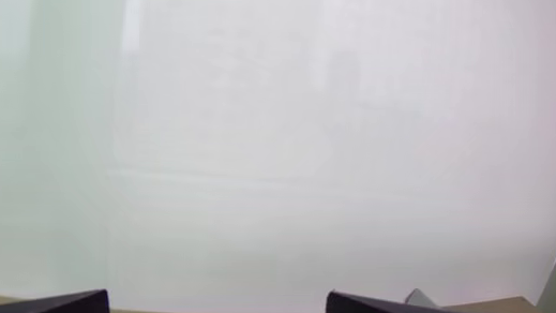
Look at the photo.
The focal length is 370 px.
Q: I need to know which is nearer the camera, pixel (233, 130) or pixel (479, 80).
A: Pixel (233, 130)
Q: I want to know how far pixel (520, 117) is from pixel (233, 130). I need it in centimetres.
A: 63.6 cm
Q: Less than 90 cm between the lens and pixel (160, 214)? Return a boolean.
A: True
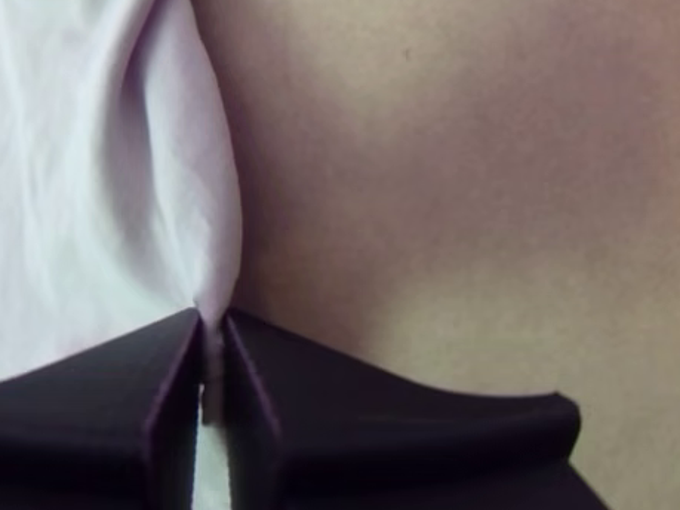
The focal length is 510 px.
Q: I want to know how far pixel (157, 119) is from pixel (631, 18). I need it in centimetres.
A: 11.6 cm
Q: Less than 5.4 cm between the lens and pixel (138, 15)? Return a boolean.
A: False
